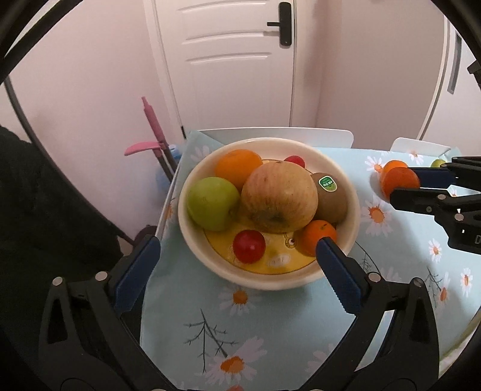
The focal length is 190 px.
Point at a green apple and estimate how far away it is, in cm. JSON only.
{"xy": [212, 200], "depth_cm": 16.9}
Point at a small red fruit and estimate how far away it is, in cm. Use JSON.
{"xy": [249, 242], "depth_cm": 15.9}
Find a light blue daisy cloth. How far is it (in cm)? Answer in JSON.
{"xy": [214, 334], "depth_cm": 12.9}
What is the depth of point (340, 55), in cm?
63.8
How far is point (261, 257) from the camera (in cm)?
16.0
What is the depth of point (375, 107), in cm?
49.8
